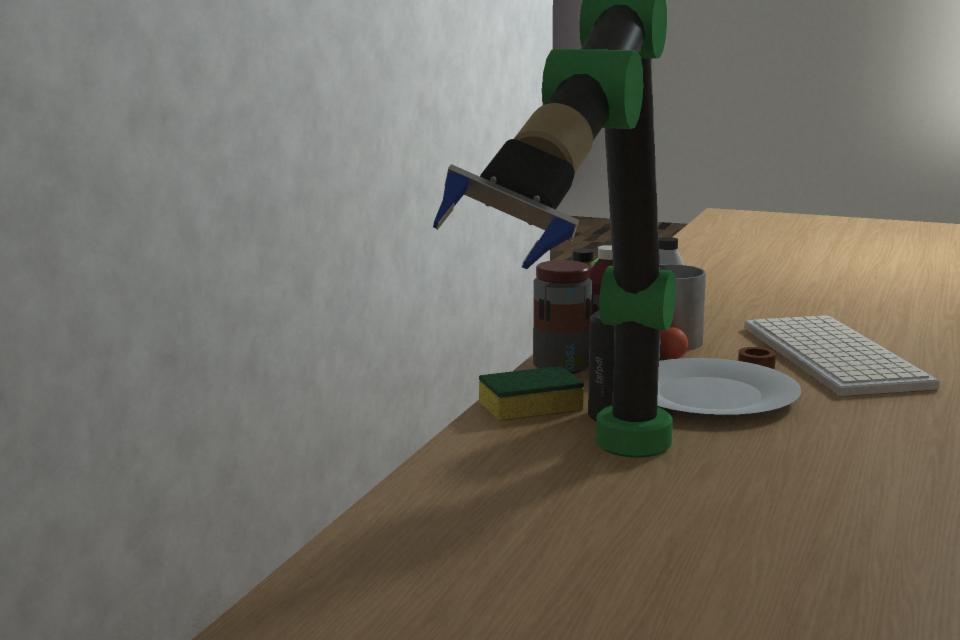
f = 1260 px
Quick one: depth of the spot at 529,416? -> Maybe 145 centimetres.
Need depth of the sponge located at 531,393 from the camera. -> About 144 centimetres.
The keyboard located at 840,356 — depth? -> It's roughly 162 centimetres from the lens.
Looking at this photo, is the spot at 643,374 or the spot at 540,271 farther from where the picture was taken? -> The more distant is the spot at 540,271.
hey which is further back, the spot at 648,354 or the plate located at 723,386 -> The plate located at 723,386 is farther.
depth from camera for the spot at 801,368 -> Somewhere near 162 centimetres.
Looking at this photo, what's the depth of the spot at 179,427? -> It's roughly 156 centimetres from the lens.
